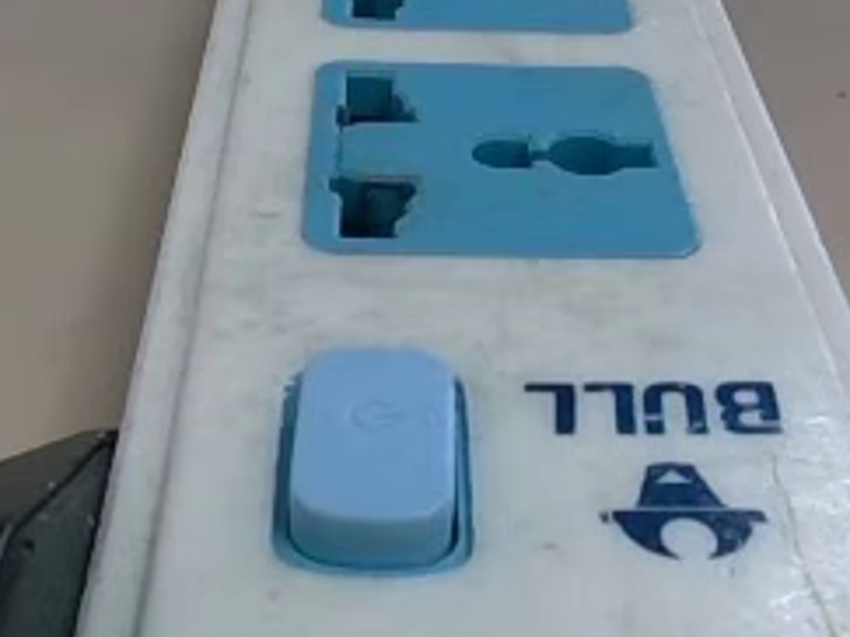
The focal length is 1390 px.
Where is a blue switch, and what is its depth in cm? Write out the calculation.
Pixel: (376, 449)
Endpoints: (285, 458), (463, 458)
Size in the image = 463 − 285 = 178 px
Real size ≈ 1.1 cm
Distance from the camera = focal length × real size ÷ size in the image = 1390 × 1.1 ÷ 178 = 8.6 cm
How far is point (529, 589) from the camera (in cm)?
8.4
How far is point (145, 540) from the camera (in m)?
0.09
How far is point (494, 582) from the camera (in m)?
0.08
